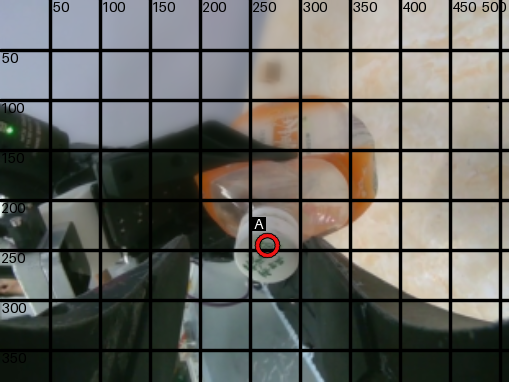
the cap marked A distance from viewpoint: 15 centimetres.
